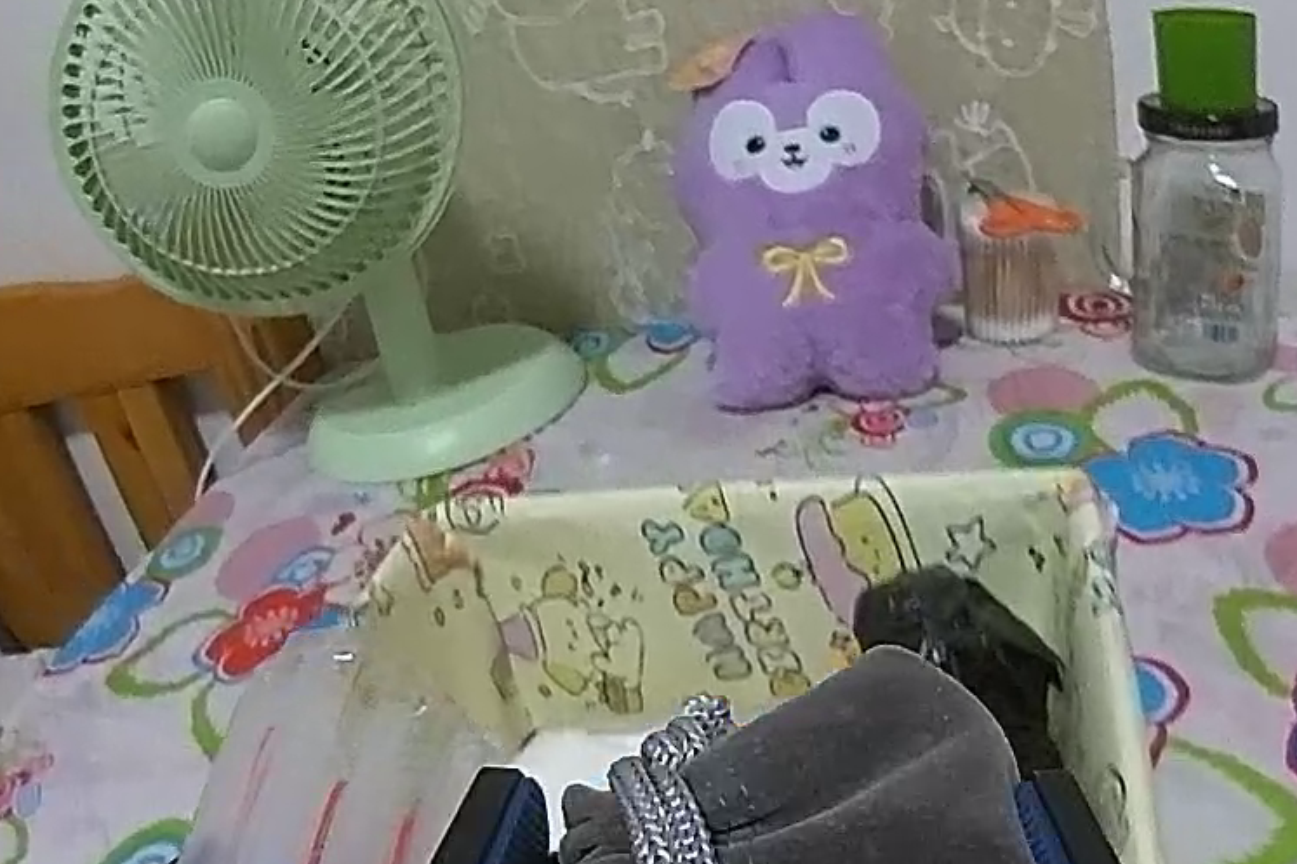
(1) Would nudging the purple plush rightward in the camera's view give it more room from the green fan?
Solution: Yes.
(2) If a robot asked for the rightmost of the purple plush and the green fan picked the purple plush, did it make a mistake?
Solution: No.
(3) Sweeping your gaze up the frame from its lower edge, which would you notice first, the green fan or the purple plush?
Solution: The purple plush.
